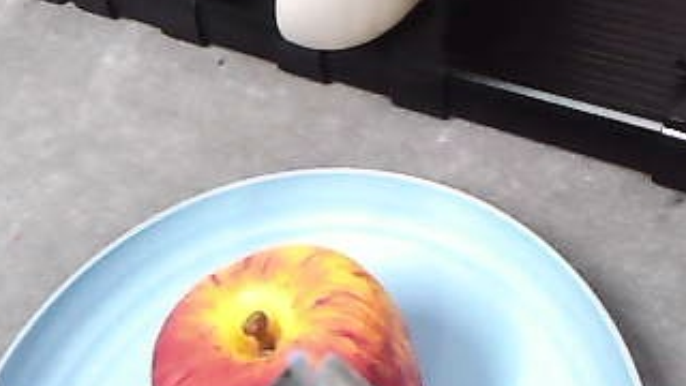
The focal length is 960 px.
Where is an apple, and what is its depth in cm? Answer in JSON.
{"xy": [286, 301], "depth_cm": 24.7}
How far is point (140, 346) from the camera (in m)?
0.324
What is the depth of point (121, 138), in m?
0.393
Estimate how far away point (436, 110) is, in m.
0.359
